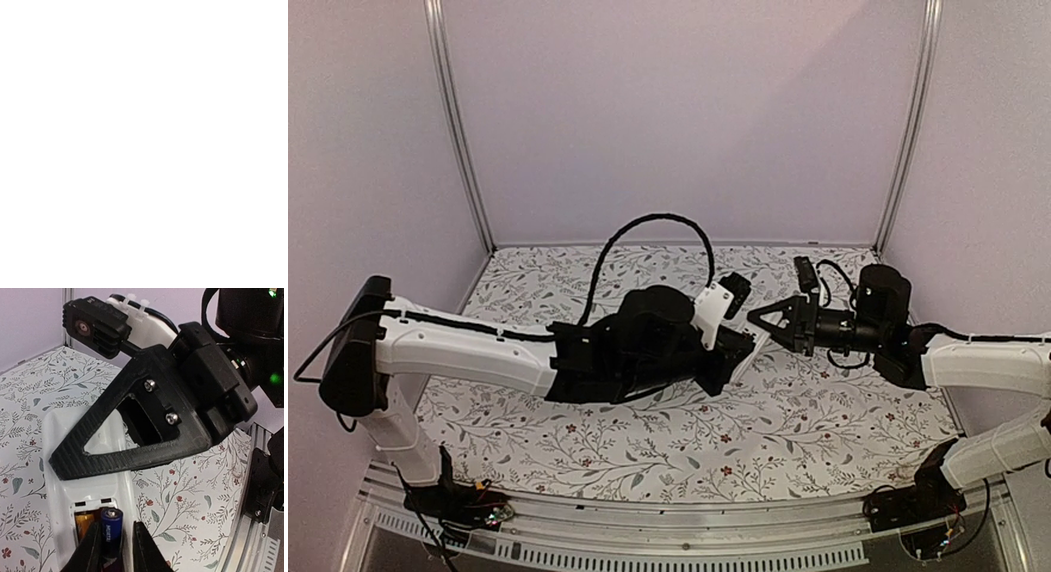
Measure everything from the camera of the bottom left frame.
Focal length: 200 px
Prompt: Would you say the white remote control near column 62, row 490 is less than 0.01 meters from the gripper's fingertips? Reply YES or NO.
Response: NO

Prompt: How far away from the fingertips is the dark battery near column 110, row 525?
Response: 1.2 centimeters

